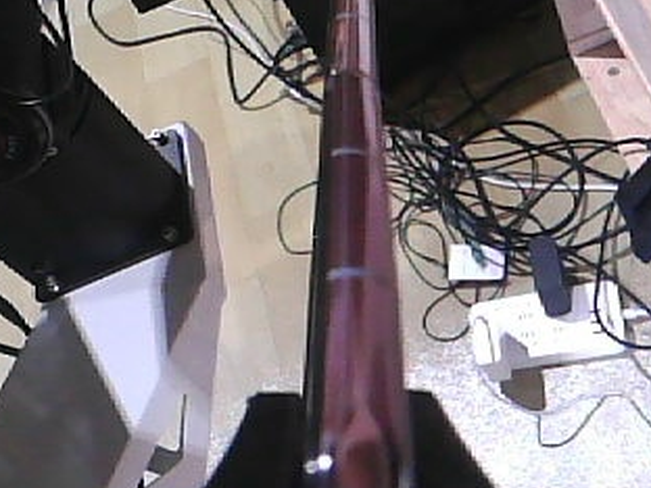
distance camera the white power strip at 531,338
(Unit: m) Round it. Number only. 1.25
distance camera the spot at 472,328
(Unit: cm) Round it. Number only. 131
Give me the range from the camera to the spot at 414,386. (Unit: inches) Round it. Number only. 51
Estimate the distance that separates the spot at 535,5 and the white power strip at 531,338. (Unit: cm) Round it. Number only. 55
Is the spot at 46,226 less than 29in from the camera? Yes
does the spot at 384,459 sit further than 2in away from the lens Yes
